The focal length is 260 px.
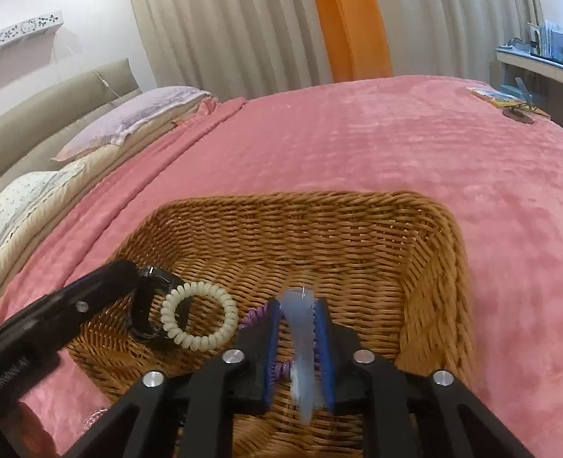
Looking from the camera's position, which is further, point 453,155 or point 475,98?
point 475,98

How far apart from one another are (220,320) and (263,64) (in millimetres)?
1904

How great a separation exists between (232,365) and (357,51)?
1879 mm

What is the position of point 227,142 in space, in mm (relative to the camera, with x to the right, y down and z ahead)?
(-143, -229, 652)

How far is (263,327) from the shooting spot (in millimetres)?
95

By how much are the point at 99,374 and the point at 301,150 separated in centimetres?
43.6

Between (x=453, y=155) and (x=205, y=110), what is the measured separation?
111.6cm

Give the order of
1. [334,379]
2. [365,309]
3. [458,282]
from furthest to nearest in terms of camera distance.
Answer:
[365,309] > [458,282] > [334,379]

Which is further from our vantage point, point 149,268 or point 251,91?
point 251,91

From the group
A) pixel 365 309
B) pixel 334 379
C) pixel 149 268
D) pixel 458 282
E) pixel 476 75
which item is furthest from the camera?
pixel 476 75

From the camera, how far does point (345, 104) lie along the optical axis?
0.681 meters

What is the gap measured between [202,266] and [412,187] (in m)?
0.250

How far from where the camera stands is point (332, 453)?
0.331 ft

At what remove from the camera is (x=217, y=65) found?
1.688 meters

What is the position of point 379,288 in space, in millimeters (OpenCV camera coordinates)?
(71, 43, 177)

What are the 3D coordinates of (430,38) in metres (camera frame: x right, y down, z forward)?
(0.977, -1.333, 1.207)

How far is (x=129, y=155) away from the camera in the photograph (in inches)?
30.31

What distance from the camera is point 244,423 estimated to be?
12.3cm

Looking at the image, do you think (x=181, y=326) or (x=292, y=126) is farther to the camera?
(x=292, y=126)

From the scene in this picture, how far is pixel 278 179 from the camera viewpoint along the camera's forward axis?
0.381 meters

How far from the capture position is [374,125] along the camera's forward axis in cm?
47.5

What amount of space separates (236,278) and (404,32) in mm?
1926

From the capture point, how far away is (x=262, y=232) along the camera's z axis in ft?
0.751
